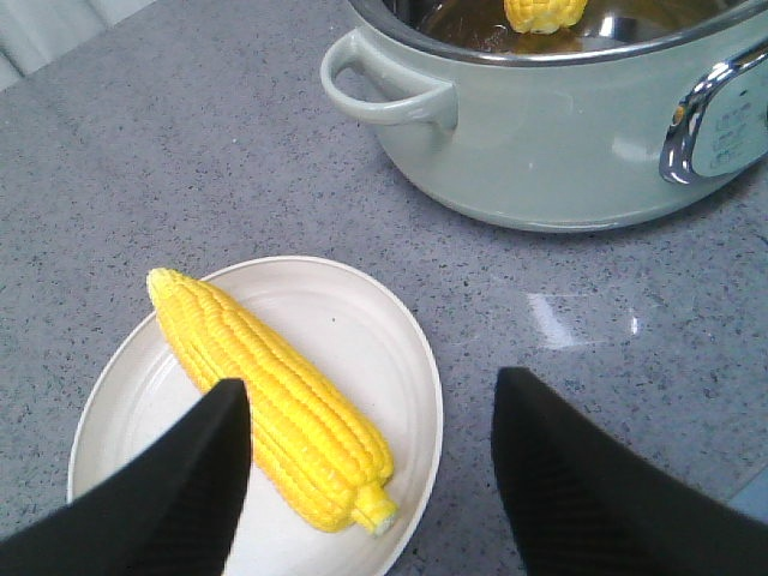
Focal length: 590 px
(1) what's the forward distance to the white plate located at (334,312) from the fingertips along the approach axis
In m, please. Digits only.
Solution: 0.209
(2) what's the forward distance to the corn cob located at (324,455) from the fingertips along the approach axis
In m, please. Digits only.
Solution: 0.113
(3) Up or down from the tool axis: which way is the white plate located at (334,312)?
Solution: down
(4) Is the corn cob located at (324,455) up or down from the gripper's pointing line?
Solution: down
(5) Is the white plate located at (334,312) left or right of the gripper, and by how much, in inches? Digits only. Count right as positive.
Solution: -0.7
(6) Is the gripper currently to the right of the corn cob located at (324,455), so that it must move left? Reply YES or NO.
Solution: YES
